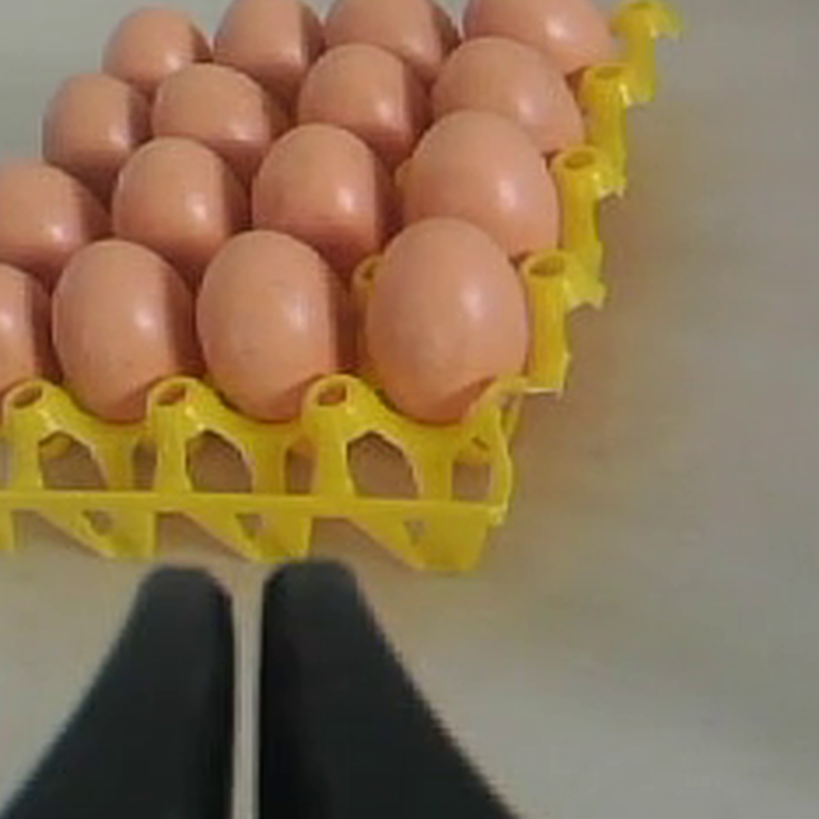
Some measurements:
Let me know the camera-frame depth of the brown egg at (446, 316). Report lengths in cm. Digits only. 44.9
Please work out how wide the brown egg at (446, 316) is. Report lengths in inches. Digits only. 1.8
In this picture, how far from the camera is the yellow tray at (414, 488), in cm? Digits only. 47.1
